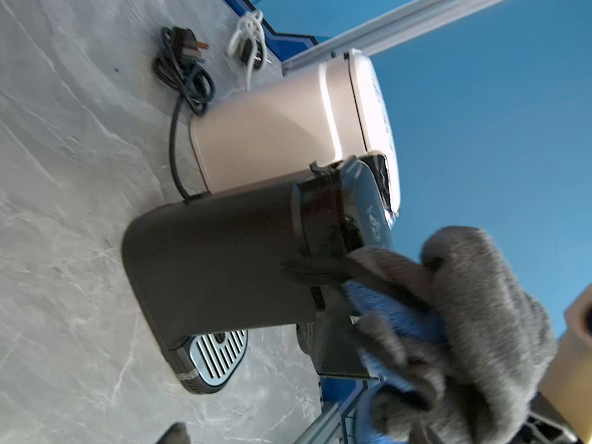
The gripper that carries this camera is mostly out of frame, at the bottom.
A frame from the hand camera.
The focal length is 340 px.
How far does the TCP still need to travel forward to reach the level of the cloth at (482, 327)? (Unit: inches) No need to be exact.
=> 2 in
Lateral shift needed to align the end effector with the cloth at (482, 327)? (Unit: inches) No need to be exact.
=> 3 in right
